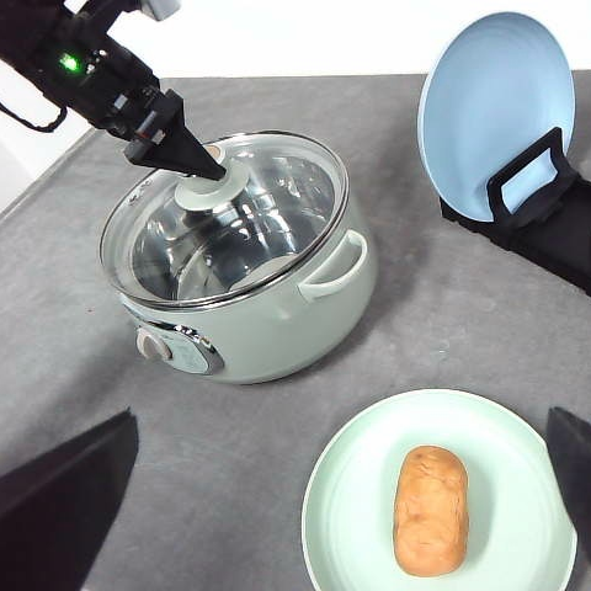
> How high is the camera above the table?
44.3 centimeters
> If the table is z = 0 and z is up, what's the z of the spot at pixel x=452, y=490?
4.8 centimeters
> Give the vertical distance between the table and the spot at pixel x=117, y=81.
28.2 centimeters
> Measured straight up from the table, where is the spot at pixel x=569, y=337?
0.0 centimeters
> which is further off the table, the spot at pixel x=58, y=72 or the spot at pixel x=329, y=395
the spot at pixel x=58, y=72
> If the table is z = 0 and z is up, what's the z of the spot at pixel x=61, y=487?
37.3 centimeters
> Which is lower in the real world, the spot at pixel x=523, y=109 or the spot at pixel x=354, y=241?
the spot at pixel x=523, y=109
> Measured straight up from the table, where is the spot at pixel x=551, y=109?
7.4 centimeters
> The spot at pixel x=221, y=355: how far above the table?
7.7 centimeters
